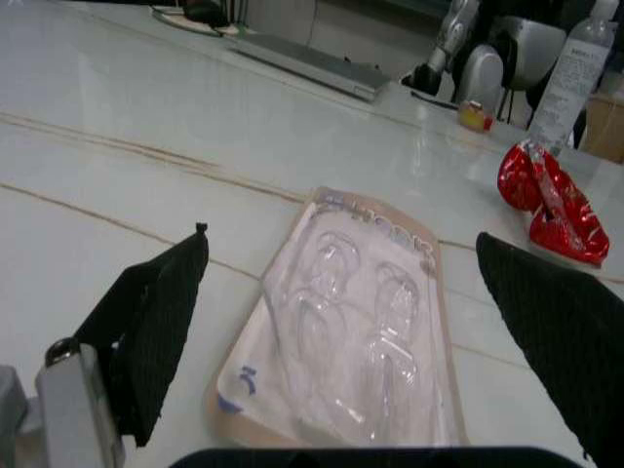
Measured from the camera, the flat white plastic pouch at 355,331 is 17.2 centimeters away.
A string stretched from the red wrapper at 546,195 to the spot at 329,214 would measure 20.1 centimeters.
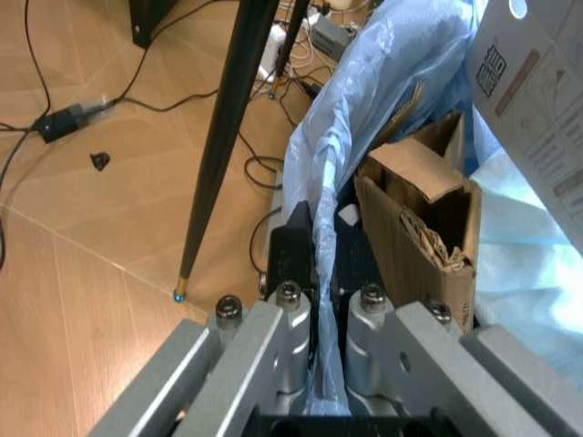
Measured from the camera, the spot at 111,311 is 72.2 centimeters away.
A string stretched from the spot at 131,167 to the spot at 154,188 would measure 8.8 centimeters.
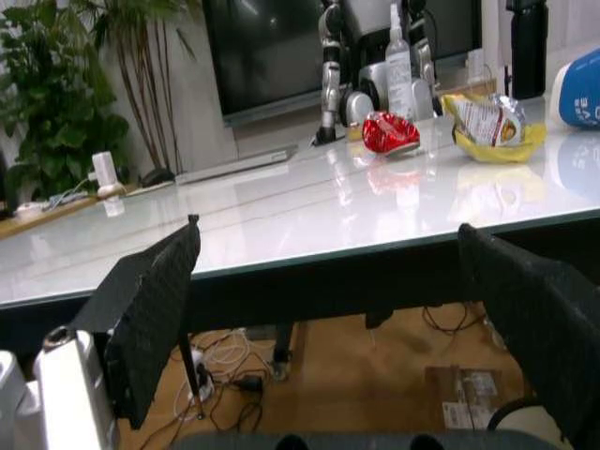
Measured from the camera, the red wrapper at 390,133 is 43.9 centimeters away.
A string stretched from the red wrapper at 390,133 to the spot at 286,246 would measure 26.8 centimeters.
